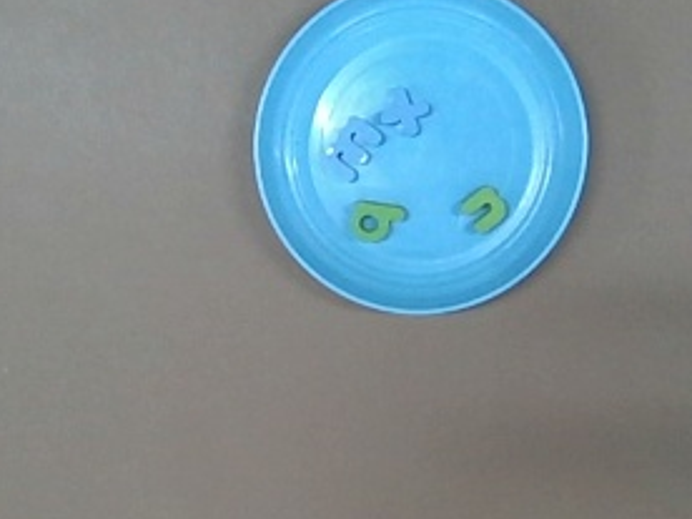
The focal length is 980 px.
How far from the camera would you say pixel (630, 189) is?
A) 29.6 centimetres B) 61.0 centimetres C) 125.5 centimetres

B

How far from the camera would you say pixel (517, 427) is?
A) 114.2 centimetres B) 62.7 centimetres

B

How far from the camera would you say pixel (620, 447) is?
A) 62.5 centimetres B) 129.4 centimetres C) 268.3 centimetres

A

